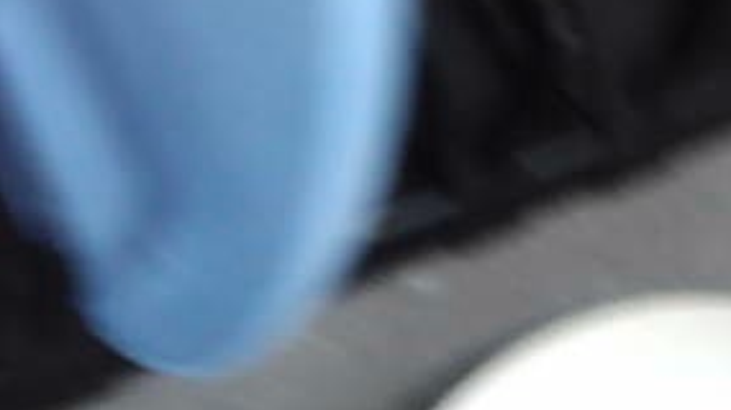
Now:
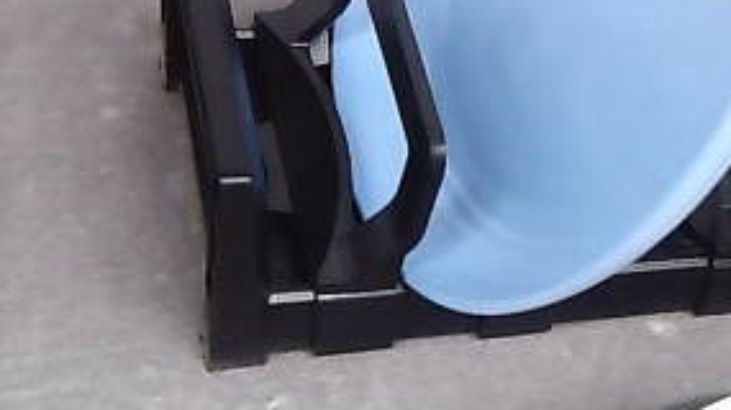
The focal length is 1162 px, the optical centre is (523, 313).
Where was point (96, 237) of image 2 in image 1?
out of view
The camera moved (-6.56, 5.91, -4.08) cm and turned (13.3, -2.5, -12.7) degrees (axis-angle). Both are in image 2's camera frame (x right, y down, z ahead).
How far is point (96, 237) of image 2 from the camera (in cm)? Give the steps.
Same point in image 1: out of view, so can't triangulate
Depth by eye ≈ 34.3 cm
